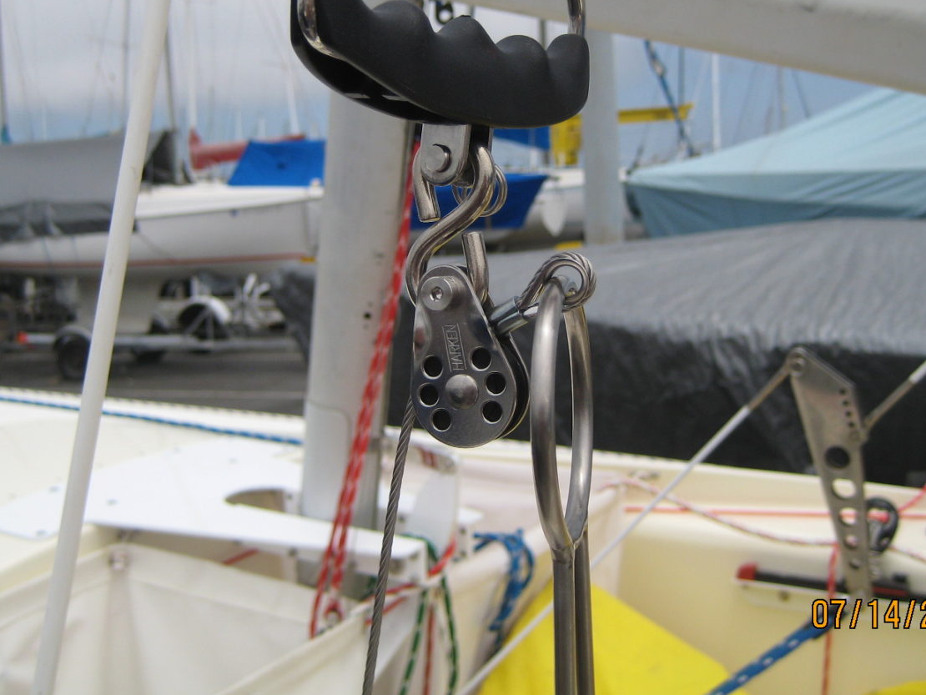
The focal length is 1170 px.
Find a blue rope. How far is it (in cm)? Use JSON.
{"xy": [513, 578], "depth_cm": 191.7}
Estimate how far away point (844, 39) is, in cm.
153.8
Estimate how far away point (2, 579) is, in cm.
167.6
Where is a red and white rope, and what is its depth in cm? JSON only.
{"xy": [360, 436], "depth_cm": 174.4}
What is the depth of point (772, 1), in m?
1.548
